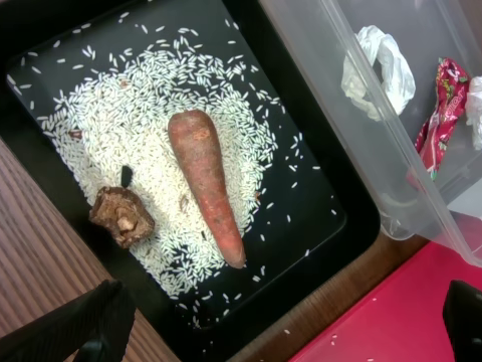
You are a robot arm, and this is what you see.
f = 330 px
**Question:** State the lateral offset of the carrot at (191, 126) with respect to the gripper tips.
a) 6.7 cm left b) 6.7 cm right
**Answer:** a

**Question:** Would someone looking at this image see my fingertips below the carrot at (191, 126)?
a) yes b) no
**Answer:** a

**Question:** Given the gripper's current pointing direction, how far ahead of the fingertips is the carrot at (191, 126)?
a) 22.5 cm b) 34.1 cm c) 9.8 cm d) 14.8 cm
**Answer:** d

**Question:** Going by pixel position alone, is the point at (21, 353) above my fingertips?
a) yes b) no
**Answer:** b

